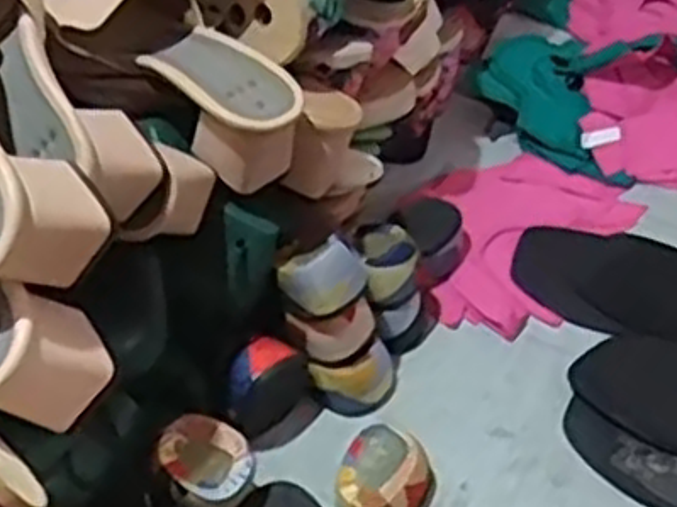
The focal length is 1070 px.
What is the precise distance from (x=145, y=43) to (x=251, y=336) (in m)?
0.199

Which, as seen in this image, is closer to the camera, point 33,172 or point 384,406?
point 33,172

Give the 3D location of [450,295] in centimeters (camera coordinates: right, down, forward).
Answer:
(8.0, 3.0, 76.6)

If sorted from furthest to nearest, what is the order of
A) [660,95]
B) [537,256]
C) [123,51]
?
[660,95] → [537,256] → [123,51]

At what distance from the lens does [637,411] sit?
2.191 feet

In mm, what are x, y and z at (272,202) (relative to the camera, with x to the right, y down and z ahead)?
(-42, -32, 677)

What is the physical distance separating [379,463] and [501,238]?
228 millimetres

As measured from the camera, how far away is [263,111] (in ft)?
2.023

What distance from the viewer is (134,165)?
579mm

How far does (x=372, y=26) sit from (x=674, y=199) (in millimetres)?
275

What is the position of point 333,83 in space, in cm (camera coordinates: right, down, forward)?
(-0.3, -11.2, 70.2)

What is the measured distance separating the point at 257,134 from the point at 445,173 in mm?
294

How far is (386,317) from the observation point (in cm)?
72.6

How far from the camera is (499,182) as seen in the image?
0.838 m

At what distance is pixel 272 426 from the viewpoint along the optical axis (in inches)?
28.85

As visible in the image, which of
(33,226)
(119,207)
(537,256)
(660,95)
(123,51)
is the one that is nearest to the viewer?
(33,226)

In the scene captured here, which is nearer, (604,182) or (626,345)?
(626,345)

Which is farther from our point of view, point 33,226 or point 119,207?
point 119,207

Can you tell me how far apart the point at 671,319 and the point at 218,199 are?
31.7cm

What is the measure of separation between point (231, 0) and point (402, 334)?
0.827 ft

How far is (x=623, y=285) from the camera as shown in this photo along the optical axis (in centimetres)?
74.4

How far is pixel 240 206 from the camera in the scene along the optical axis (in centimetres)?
65.4

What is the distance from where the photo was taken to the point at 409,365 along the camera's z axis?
0.733 meters
